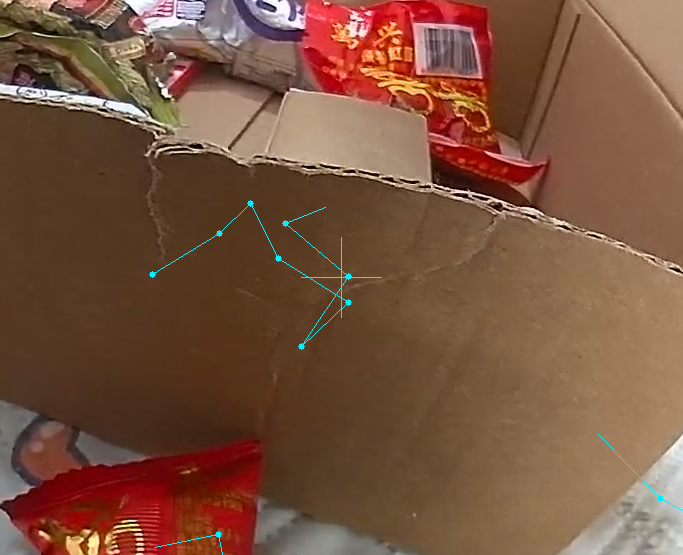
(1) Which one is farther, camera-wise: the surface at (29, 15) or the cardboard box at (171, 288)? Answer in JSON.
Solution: {"estimate": "surface at (29, 15)"}
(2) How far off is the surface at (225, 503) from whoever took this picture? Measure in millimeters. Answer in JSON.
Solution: {"estimate_mm": 99}
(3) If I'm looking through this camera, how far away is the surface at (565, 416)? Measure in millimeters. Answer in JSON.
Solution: {"estimate_mm": 89}
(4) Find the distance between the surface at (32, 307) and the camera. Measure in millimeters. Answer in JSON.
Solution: {"estimate_mm": 98}
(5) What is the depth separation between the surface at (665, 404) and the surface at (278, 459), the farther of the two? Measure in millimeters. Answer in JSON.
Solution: {"estimate_mm": 29}
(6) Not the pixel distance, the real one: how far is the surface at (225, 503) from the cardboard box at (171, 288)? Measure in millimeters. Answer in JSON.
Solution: {"estimate_mm": 39}
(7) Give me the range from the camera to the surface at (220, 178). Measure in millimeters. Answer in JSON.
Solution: {"estimate_mm": 70}
